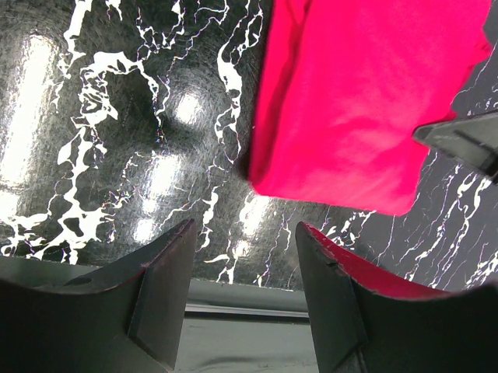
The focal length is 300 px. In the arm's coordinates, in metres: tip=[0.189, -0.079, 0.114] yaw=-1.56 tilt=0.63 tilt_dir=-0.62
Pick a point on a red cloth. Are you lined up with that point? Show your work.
Red cloth: at (360, 71)
Where the gripper would land if lowered vertically: (194, 168)
Gap right in the picture ~ 0.136 m
Gap up in the picture ~ 0.074 m
Picture right, in the arm's axes = (cos(yaw), sin(yaw)) = (cos(-1.56), sin(-1.56)) = (0.011, -1.000)
Picture up, in the arm's axes = (-sin(yaw), cos(yaw)) = (1.000, 0.011)
Move = gap right * picture right + gap up * picture up = 0.136 * (0.011, -1.000) + 0.074 * (1.000, 0.011) = (0.075, -0.135) m
Target = tip + move = (0.189, -0.079) + (0.075, -0.135) = (0.264, -0.214) m
Distance to move = sqrt(0.075**2 + (-0.135)**2) = 0.154 m
Lined up (within 0.02 m)? 0.154 >= 0.02, so no
